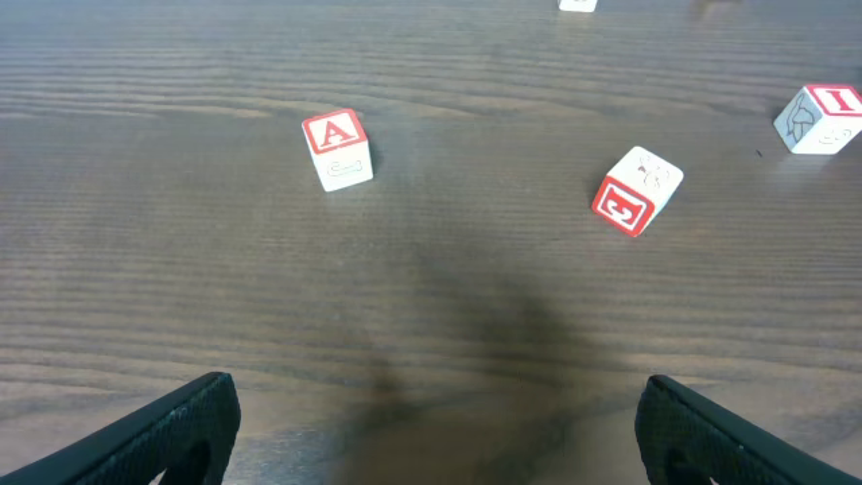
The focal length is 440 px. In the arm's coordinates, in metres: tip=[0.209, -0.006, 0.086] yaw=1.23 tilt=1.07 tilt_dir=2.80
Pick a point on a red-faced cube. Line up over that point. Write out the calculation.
Red-faced cube: at (337, 139)
Spot straight below the gripper: (427, 466)
Offset right in the picture ≈ -0.052 m
Offset up in the picture ≈ 0.153 m
Picture right, in the arm's axes = (cos(yaw), sin(yaw)) = (cos(1.23), sin(1.23)) = (0.334, 0.942)
Picture up, in the arm's axes = (-sin(yaw), cos(yaw)) = (-0.942, 0.334)
Move = offset right × picture right + offset up × picture up = -0.052 × (0.334, 0.942) + 0.153 × (-0.942, 0.334) = (-0.161, 0.002) m
Goal = tip + move = (0.209, -0.006) + (-0.161, 0.002) = (0.048, -0.004) m
Length of the move = √((-0.161)² + 0.002²) = 0.161 m
Already lined up (within 0.02 m)? 0.161 ≥ 0.02, so no
